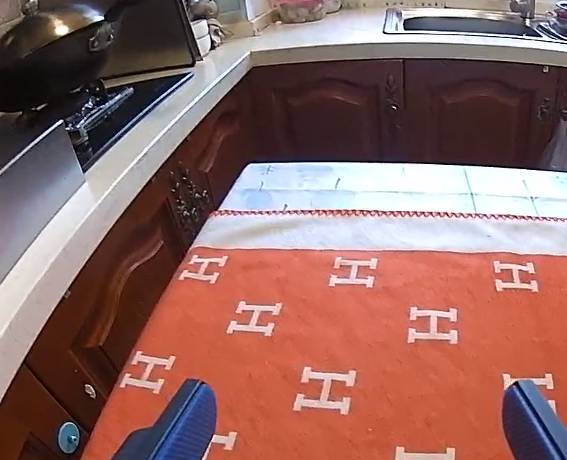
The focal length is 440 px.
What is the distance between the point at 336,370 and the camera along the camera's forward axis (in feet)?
1.224

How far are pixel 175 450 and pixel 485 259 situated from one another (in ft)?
1.434

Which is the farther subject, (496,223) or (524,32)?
(524,32)

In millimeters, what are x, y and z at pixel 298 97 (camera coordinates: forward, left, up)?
(1025, -29, 316)

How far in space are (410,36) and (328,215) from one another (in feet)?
2.022

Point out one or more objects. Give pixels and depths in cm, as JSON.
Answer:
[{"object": "orange cloth", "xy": [373, 384], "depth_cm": 35.4}]

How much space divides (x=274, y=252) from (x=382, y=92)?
2.009ft

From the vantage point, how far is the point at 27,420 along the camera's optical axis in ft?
1.217

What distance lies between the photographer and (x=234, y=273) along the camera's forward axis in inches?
19.69

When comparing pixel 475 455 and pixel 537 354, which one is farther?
pixel 537 354

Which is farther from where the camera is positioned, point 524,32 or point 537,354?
point 524,32

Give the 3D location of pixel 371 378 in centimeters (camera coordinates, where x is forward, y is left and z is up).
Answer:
(35.9, -7.3, -12.7)

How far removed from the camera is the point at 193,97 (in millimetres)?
743

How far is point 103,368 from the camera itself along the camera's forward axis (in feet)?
1.691

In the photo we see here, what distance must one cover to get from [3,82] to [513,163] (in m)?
1.119

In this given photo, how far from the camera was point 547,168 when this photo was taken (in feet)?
3.100

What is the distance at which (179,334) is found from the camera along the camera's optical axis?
1.435 feet

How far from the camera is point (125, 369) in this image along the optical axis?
1.356 ft
